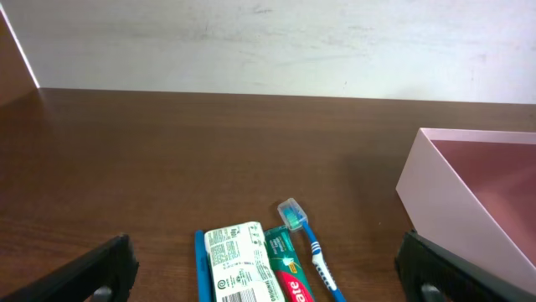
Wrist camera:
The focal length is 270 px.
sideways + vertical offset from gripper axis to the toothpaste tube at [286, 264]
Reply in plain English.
0.6 inches to the right and 5.1 inches down, roughly.
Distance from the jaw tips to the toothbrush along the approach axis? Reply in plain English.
6.8 inches from the fingertips.
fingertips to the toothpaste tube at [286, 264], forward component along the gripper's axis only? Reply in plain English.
Something like 4.2 inches.
